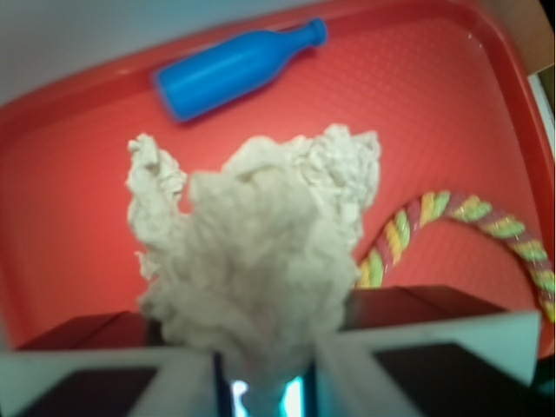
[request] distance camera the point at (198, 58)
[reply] 0.172 metres
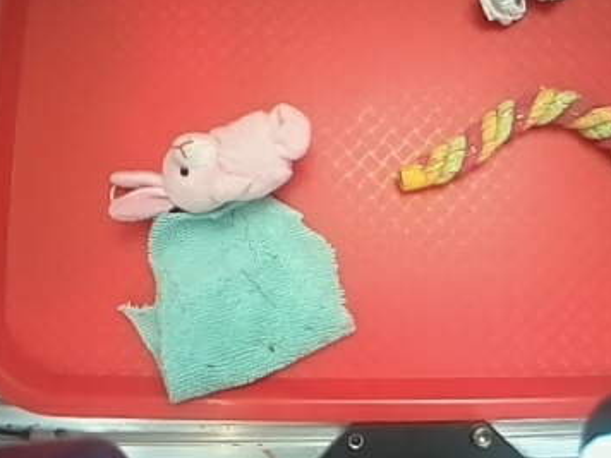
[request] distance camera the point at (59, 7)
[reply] 0.320 metres
